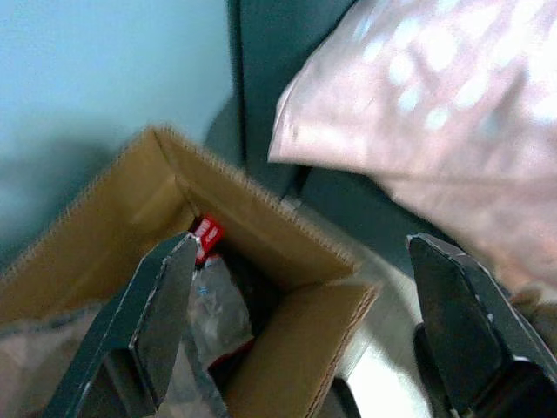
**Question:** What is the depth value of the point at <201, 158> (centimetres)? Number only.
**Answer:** 34.2

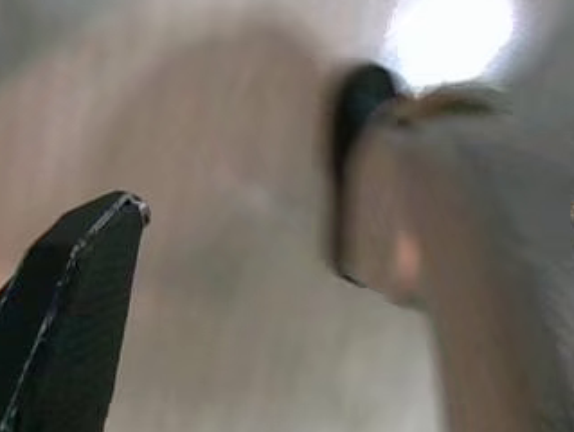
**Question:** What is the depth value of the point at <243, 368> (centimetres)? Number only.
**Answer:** 69.2

